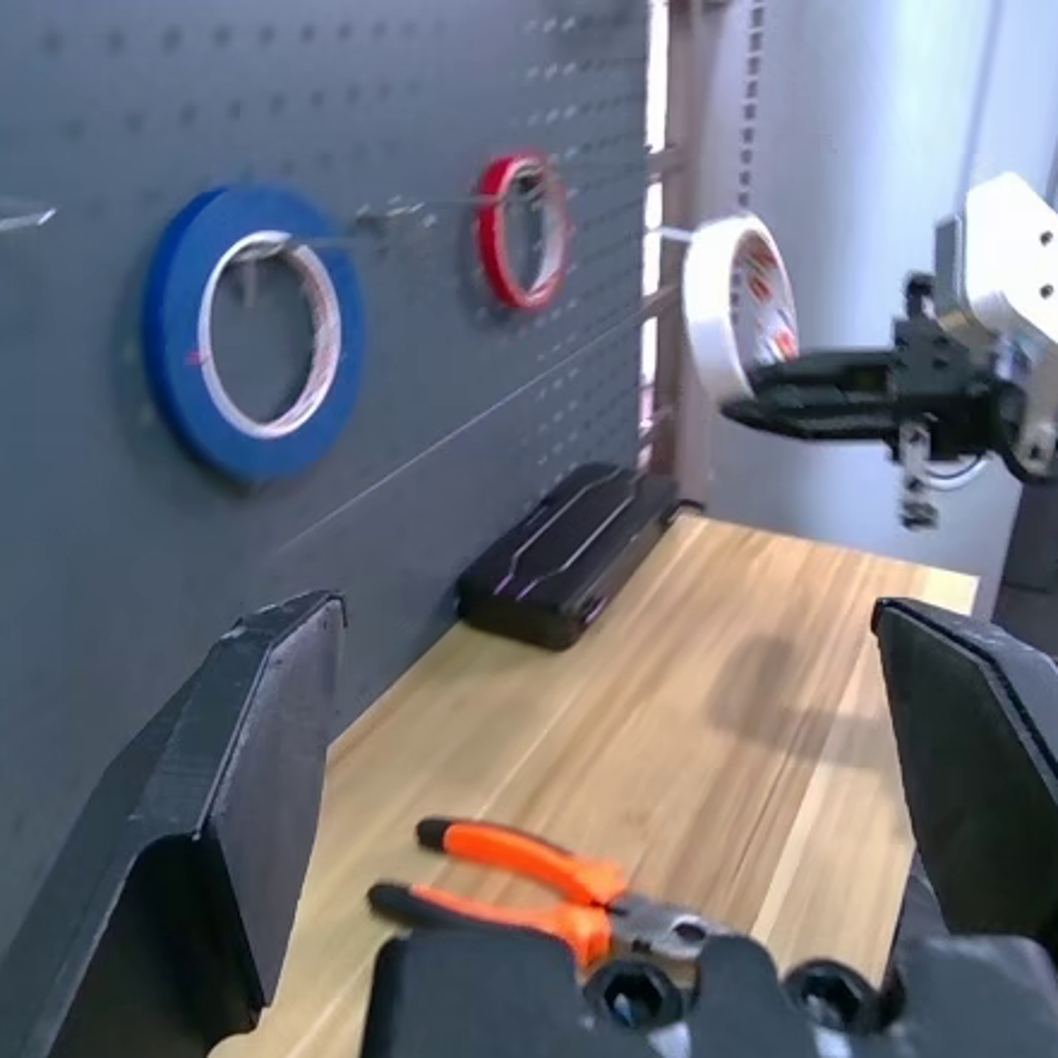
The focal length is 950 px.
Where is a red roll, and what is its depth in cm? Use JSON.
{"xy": [517, 169], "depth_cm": 52.8}
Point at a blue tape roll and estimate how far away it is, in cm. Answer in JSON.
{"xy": [224, 221], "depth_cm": 35.3}
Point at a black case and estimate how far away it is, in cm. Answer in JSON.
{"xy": [555, 569], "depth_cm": 58.0}
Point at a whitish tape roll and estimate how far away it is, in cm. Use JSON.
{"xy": [735, 289], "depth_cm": 39.6}
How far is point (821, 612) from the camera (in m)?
0.600
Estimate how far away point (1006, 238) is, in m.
0.282
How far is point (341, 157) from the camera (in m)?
0.416
